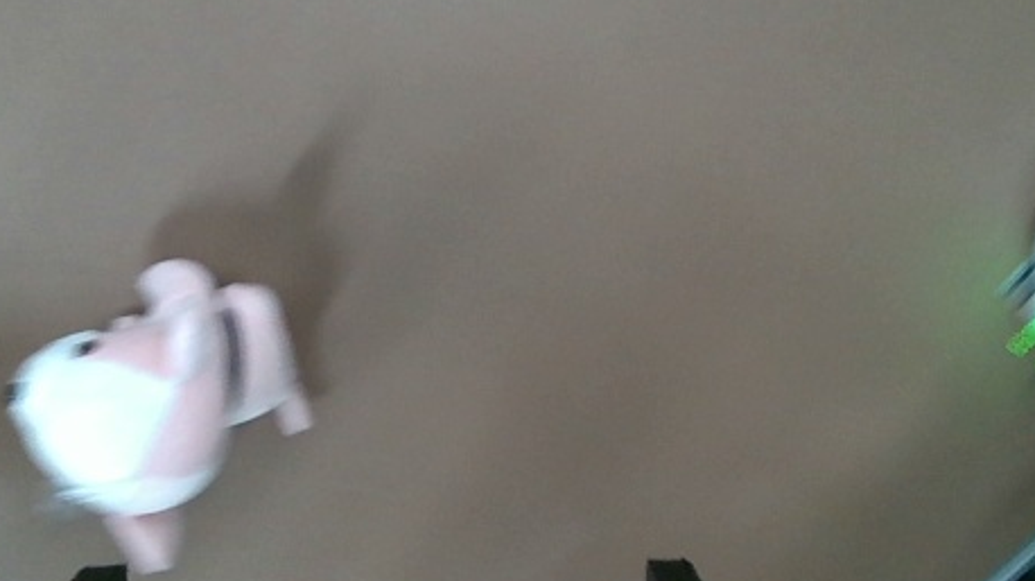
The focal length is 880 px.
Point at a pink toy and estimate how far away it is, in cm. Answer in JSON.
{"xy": [127, 410], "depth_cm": 45.1}
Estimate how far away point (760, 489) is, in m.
0.70
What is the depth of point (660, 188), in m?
0.60
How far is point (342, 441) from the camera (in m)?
0.65
